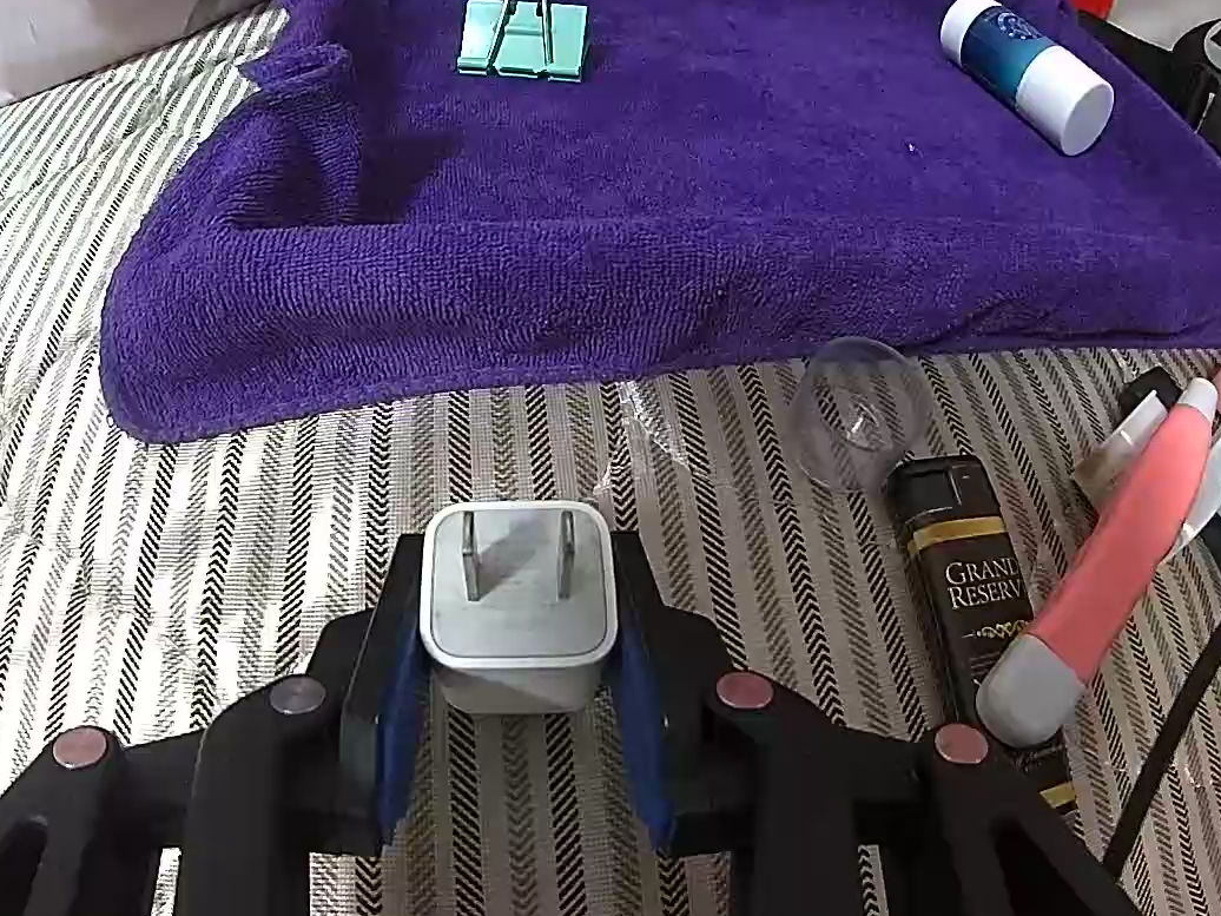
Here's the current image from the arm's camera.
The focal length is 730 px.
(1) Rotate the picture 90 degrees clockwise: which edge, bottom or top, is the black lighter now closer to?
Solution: bottom
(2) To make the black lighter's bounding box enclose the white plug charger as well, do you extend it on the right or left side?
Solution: left
